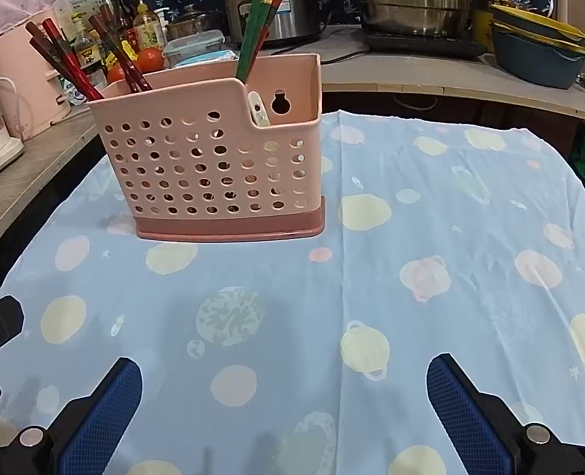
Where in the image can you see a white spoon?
(258, 109)

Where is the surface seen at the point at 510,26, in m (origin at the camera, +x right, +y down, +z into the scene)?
(0.441, -0.438, 0.524)

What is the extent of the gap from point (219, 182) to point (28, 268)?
249 millimetres

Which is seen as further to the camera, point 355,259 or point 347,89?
point 347,89

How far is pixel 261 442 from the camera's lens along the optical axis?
183mm

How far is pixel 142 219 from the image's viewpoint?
0.318m

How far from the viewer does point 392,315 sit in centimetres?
24.0

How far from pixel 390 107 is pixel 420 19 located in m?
0.265

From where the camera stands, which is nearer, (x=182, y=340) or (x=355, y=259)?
(x=182, y=340)

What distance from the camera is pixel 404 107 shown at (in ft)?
1.939

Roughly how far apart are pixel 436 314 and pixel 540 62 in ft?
2.103

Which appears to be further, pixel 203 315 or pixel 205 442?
pixel 203 315

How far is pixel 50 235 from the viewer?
349 millimetres

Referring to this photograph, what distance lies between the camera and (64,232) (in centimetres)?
34.6

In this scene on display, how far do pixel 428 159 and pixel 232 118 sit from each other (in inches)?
9.91

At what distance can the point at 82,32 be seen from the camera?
29.05 inches

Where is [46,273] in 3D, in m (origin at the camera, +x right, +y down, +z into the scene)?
(-0.257, 0.033, 0.304)

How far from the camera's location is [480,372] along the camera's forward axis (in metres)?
0.197
